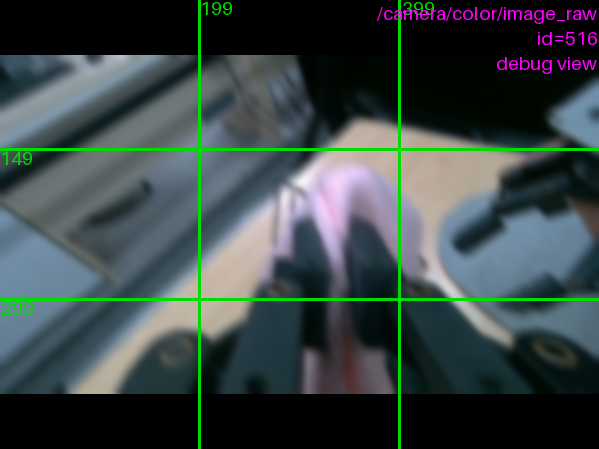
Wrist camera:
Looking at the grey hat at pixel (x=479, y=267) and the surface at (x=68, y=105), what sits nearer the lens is the grey hat at pixel (x=479, y=267).
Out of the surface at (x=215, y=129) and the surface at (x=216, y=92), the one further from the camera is the surface at (x=215, y=129).
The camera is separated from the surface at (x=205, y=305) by 50.5 centimetres.
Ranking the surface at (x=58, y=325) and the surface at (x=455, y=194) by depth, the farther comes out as the surface at (x=58, y=325).
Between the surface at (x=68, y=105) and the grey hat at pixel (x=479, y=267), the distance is 127.9 centimetres.
